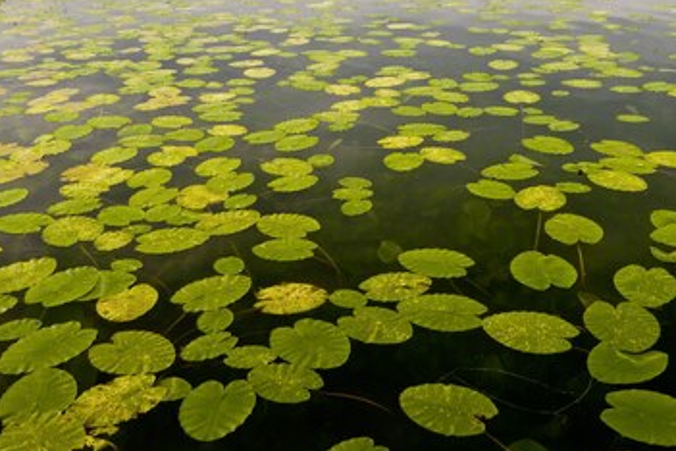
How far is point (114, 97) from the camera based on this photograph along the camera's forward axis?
4288mm

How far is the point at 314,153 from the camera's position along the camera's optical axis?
3.39 metres

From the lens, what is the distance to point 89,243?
2.67 metres

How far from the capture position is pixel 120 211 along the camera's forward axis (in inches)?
113

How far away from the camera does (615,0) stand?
6513 mm

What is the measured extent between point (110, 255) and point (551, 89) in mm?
2939

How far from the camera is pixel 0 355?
2115 millimetres

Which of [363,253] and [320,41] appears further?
[320,41]

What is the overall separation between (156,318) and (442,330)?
0.94 m

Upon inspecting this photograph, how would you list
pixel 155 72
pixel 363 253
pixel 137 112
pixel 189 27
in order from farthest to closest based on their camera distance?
pixel 189 27
pixel 155 72
pixel 137 112
pixel 363 253

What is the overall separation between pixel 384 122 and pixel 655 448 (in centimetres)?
253

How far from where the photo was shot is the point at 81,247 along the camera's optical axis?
8.67 ft

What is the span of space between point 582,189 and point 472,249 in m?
0.74

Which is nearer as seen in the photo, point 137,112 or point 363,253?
point 363,253

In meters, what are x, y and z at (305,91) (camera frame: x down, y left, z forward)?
(-0.91, 0.21, 4.29)

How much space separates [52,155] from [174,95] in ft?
3.30

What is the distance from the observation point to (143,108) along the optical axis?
4089mm

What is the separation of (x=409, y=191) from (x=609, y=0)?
197 inches

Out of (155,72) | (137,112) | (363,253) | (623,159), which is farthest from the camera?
(155,72)

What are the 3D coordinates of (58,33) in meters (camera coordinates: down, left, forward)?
(-1.71, 2.44, 5.89)

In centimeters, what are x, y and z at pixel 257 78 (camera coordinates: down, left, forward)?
(-106, 57, 460)

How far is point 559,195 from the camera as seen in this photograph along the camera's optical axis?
2.76 meters

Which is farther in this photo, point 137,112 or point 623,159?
point 137,112
